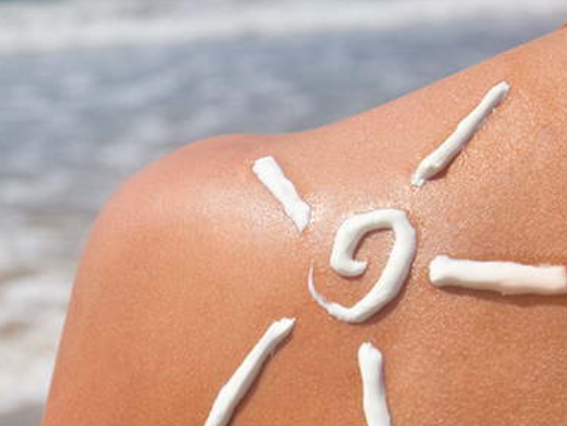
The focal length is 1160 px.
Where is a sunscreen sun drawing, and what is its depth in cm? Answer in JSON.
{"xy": [383, 287], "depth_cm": 37.0}
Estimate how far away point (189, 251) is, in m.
0.386
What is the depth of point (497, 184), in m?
0.362
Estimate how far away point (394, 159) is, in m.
0.378
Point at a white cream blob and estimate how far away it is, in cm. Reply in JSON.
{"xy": [377, 411], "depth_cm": 36.3}
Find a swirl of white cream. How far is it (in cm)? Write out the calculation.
Position in the image: (358, 267)
Endpoints: (336, 318), (400, 211)
Size in the image = √((400 - 336)² + (318 - 211)²) = 125 px
True size ≈ 4.0 cm
Distance from the camera = focal length · true size / size in the image = 1160 · 4.0 / 125 = 37.1 cm
